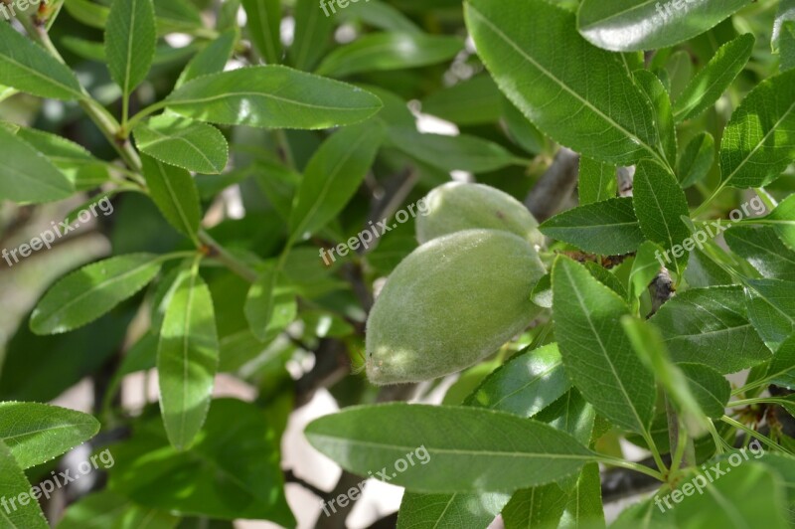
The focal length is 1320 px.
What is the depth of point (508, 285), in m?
0.262
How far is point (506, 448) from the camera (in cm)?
22.3
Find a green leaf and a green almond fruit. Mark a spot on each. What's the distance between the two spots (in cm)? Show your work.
Green leaf: pixel (446, 448), depth ≈ 22.0 cm
Green almond fruit: pixel (451, 305), depth ≈ 25.6 cm
Gap in the image plane ≈ 2.3 cm
Depth gap = 25.6 − 22.0 = 3.6 cm
Distance = √(gap in the image plane² + depth gap²) = √(2.3² + 3.6²) = 4.3 cm
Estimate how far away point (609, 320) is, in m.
0.225
